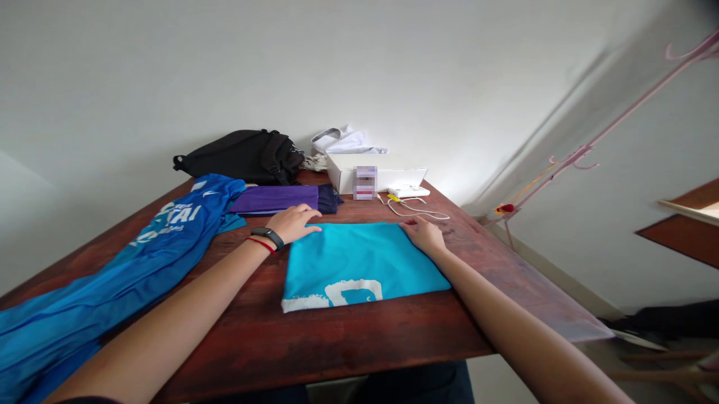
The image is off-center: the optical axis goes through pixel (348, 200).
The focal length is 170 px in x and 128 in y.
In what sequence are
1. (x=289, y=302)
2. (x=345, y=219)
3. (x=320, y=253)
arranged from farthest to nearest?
1. (x=345, y=219)
2. (x=320, y=253)
3. (x=289, y=302)

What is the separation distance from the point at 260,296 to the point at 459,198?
62.49 inches

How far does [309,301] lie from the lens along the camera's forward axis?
0.960ft

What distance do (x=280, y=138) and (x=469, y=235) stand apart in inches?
34.80

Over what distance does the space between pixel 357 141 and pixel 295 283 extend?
0.816 meters

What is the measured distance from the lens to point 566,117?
0.945 metres

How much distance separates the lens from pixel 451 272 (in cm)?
33.8

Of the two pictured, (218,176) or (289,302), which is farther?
(218,176)

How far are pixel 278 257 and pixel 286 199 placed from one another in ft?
0.749

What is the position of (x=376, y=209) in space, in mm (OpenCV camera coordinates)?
(94, 41, 575)

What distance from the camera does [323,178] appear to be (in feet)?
2.587

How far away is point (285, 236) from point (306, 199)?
0.238m

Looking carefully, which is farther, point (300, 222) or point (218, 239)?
point (218, 239)

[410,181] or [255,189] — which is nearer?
[255,189]

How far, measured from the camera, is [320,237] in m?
0.423

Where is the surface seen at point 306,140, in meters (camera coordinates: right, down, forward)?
(-0.231, -0.434, 0.965)

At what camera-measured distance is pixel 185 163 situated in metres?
0.613

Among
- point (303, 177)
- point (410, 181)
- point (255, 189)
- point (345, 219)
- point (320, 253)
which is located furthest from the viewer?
point (303, 177)

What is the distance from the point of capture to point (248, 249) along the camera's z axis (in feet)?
0.955

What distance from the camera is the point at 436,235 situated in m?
0.409

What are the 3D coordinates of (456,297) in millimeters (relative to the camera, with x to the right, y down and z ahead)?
(208, 250, 333)

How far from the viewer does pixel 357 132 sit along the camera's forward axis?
0.881 metres

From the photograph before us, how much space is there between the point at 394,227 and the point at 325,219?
0.197 metres
